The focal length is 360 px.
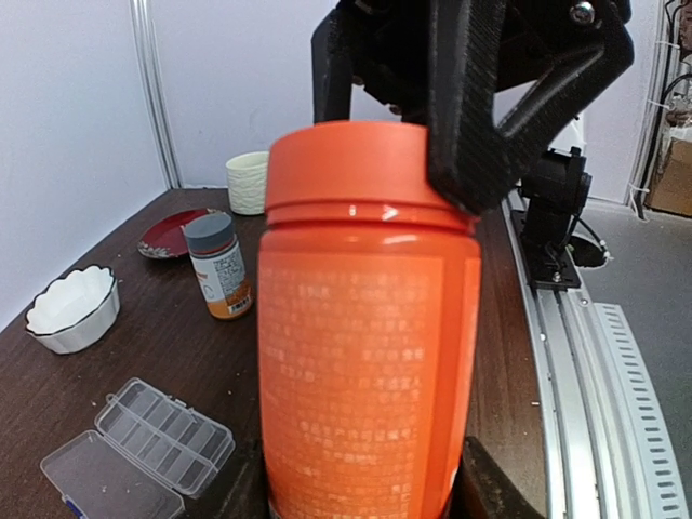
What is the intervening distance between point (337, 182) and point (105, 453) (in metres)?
0.332

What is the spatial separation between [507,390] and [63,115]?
781mm

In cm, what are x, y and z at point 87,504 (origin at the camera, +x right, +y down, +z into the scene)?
(-22.1, 19.3, 20.0)

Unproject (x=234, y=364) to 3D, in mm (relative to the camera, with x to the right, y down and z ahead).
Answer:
(-118, 92, 333)

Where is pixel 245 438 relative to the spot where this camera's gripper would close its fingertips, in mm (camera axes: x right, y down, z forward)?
(-91, 84, 174)

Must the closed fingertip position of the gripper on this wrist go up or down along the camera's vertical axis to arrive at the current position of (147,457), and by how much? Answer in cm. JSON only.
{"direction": "down", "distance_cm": 10.4}

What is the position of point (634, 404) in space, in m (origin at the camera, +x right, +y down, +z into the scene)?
(0.256, 0.124, 0.252)

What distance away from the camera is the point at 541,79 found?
7.7 cm

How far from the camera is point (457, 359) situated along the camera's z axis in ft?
0.224

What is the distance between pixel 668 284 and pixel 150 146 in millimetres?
1011

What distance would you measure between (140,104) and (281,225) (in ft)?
2.694

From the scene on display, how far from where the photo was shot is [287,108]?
65.6cm

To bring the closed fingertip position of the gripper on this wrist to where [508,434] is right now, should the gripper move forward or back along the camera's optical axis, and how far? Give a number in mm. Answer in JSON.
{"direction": "forward", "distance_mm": 164}

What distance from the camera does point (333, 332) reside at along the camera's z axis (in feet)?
0.206

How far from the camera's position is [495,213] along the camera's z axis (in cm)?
56.5

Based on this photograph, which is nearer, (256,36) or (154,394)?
(154,394)

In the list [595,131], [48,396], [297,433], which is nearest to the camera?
[297,433]

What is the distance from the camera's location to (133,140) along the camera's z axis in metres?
0.652

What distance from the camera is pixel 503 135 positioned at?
6.4cm

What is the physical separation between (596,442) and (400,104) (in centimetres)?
29.3

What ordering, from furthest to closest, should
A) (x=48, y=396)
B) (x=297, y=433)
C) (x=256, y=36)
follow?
(x=256, y=36), (x=48, y=396), (x=297, y=433)

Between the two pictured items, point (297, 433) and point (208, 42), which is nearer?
point (297, 433)

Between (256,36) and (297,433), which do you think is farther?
(256,36)

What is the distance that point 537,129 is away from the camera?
68mm

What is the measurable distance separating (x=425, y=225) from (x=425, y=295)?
0.013m

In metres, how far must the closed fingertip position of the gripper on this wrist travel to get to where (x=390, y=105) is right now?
0.132

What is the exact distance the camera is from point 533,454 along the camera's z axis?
23.8 cm
